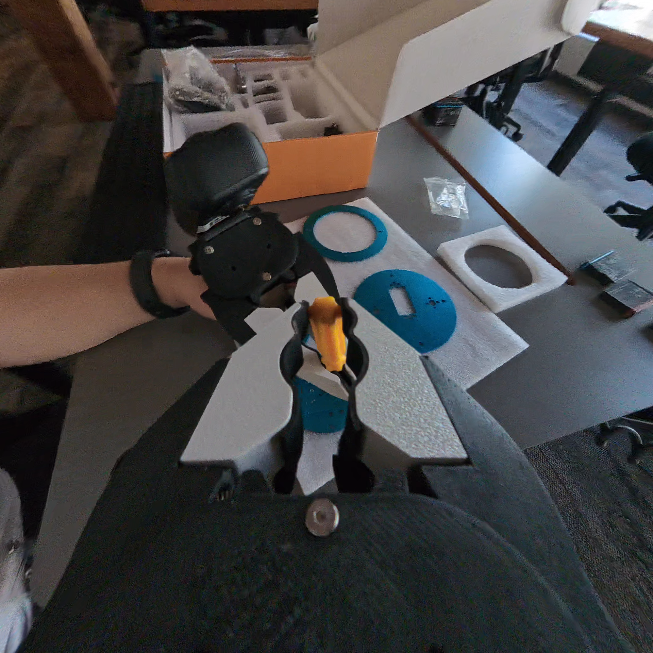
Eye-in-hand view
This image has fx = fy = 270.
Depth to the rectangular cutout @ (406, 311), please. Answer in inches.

12.8 inches

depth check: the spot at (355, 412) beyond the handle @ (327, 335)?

no

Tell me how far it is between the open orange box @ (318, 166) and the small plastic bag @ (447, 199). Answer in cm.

20.6 centimeters

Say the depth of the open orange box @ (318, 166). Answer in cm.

40.2 centimeters

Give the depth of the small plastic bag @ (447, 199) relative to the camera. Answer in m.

0.428 meters

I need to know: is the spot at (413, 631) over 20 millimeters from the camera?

yes

